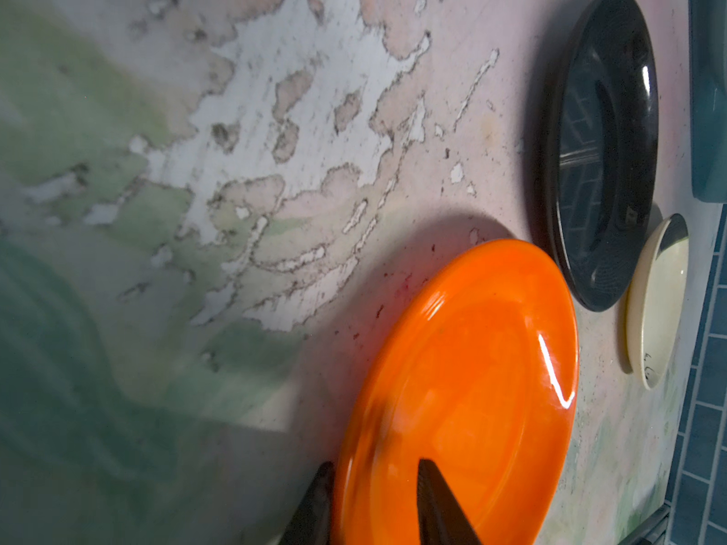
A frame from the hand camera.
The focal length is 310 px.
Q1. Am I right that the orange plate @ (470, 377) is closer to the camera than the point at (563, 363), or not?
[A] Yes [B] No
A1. [A]

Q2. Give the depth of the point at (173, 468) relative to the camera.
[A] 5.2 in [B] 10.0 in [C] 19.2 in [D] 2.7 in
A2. [D]

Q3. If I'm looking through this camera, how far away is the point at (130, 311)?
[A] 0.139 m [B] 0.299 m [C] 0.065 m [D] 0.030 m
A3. [C]

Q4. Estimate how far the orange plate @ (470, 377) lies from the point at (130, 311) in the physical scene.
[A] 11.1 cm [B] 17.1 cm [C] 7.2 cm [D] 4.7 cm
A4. [A]

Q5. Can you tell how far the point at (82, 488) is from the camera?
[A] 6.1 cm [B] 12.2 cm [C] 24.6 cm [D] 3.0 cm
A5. [A]

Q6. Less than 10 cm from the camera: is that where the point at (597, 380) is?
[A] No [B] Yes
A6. [A]

